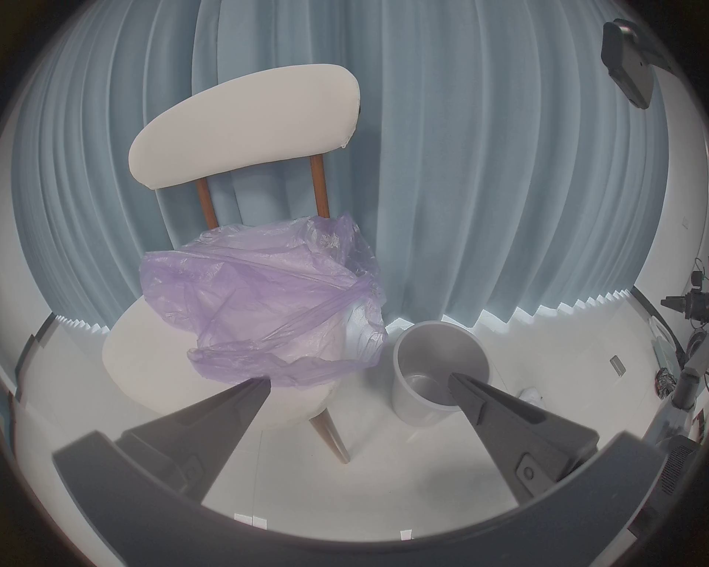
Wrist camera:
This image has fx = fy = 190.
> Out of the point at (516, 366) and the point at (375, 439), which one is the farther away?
The point at (516, 366).
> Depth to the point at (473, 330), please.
72.7 centimetres.
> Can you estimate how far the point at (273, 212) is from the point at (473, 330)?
86.7 centimetres.
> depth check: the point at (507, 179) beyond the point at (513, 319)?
No.
